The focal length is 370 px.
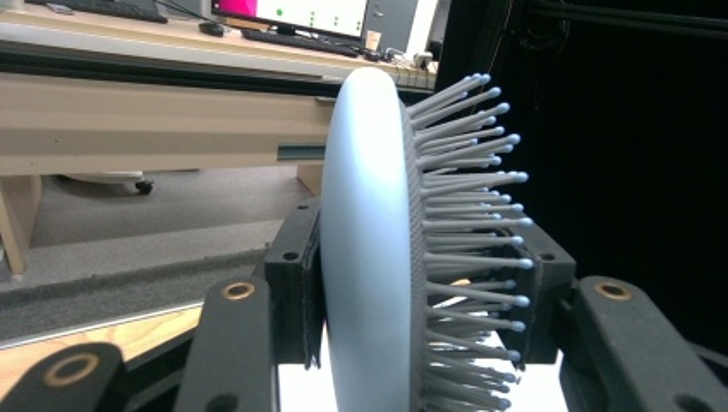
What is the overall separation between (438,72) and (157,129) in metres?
0.922

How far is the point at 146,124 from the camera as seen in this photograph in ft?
3.665

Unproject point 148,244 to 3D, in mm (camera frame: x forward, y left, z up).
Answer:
(1358, 792, -141)

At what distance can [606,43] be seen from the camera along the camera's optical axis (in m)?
1.069

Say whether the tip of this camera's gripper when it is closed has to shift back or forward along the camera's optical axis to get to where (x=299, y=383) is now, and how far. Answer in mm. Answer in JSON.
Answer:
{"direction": "forward", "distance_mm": 186}

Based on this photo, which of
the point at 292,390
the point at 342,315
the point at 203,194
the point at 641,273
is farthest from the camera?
the point at 203,194

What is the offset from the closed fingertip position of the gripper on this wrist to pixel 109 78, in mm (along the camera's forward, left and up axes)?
(635, 528, 267)

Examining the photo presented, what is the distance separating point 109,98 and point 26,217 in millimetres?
574

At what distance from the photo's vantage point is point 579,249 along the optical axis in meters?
1.214

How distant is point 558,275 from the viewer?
0.077 meters

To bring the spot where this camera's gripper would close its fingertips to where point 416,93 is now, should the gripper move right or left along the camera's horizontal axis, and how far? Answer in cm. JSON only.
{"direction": "right", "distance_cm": 15.3}

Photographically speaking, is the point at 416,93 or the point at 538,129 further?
the point at 538,129

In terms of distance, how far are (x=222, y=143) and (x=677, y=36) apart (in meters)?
1.319

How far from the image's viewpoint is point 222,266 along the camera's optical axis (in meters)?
1.340

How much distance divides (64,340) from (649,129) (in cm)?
127.5

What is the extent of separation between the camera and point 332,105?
139.2 centimetres

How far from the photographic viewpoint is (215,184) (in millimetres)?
1846

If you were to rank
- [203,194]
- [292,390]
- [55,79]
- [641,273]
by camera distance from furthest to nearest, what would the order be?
1. [203,194]
2. [641,273]
3. [55,79]
4. [292,390]

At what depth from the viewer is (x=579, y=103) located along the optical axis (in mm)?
1174

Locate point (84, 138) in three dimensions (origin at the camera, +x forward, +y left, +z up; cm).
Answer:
(105.6, 79.9, 19.5)

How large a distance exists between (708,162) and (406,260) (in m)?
1.172

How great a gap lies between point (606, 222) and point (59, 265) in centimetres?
172.8

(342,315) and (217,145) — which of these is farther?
(217,145)

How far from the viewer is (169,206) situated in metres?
1.594

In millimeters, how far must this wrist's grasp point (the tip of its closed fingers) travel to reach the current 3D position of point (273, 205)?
1730

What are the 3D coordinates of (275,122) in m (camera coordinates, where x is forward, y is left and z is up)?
(1.320, 0.316, 0.296)
